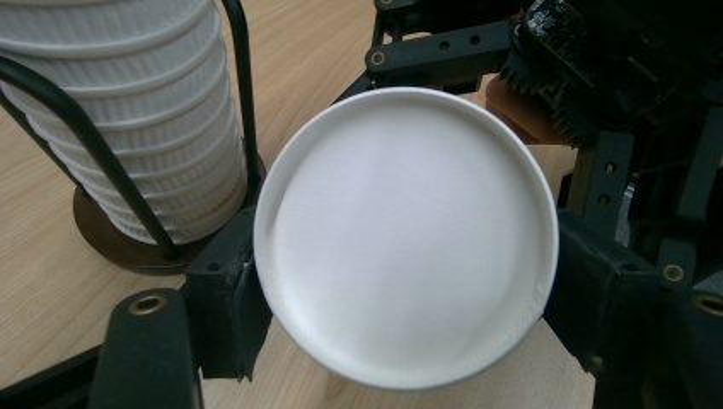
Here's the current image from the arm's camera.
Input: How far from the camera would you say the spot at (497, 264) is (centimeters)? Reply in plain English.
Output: The spot at (497, 264) is at a depth of 7.0cm.
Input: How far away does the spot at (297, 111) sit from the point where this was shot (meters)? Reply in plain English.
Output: The spot at (297, 111) has a depth from the camera of 0.289m.
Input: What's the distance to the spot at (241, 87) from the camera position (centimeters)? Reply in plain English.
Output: In camera coordinates, the spot at (241, 87) has a depth of 17.1cm.
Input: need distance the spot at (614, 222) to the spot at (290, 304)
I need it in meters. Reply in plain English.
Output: The estimated distance from the spot at (290, 304) to the spot at (614, 222) is 0.098m.
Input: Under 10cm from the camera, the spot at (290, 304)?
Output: yes
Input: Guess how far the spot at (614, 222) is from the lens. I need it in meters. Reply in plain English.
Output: From where the picture was taken, the spot at (614, 222) is about 0.110m away.
